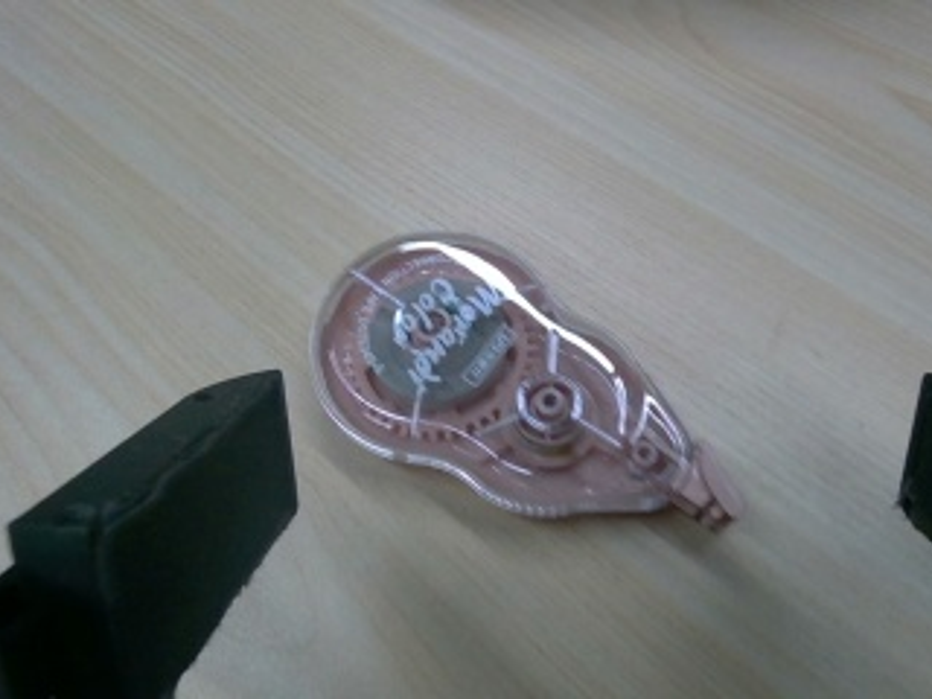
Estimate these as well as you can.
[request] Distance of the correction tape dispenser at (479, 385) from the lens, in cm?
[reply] ~12.8 cm.
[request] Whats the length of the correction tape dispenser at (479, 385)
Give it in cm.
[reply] ~7.9 cm.
